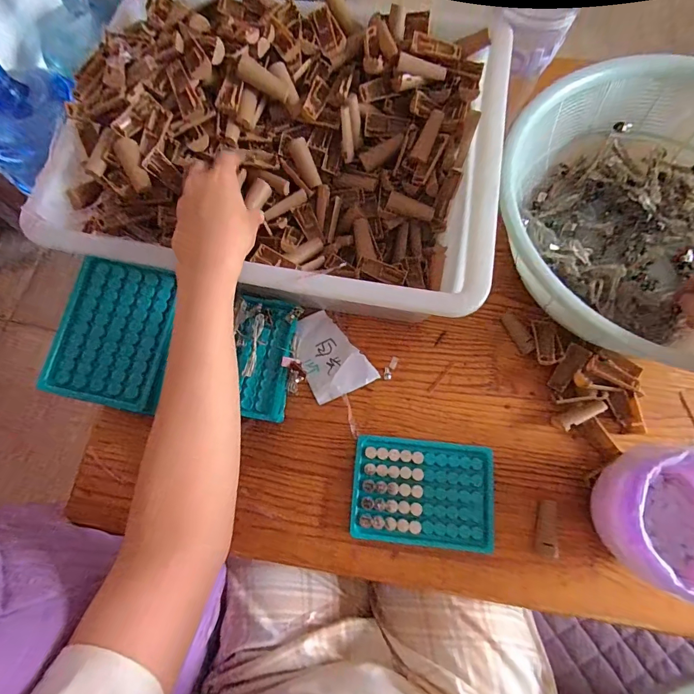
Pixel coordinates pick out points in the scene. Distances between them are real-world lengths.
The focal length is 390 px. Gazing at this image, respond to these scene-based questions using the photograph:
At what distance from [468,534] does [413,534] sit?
50 millimetres

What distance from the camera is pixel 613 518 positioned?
32.3cm

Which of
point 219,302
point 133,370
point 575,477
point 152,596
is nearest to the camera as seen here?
point 152,596

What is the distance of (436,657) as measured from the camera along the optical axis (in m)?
0.350

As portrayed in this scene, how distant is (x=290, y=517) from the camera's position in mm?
378

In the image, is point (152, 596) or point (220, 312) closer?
point (152, 596)

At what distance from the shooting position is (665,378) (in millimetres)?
412

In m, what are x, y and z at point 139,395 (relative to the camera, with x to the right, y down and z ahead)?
(-0.180, 0.043, 0.334)

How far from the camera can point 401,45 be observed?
15.80 inches

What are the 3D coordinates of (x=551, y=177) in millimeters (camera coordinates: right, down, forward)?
(239, -198, 474)

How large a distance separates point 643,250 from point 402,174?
276 millimetres

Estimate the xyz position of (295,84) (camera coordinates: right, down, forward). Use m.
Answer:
(-0.052, -0.261, 0.396)

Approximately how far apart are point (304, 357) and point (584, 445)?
298 mm

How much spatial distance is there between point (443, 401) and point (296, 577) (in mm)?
240

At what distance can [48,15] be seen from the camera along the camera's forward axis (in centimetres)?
86.2

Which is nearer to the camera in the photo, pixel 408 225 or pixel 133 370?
pixel 133 370

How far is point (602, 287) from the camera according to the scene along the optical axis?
42.2cm

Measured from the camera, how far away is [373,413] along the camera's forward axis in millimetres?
412

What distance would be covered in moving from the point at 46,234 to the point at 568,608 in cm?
57.1

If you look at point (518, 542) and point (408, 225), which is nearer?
point (518, 542)

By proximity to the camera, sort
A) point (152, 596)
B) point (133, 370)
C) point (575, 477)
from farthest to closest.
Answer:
point (575, 477) → point (133, 370) → point (152, 596)

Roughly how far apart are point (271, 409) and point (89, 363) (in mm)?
167

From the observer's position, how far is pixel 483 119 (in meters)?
0.377
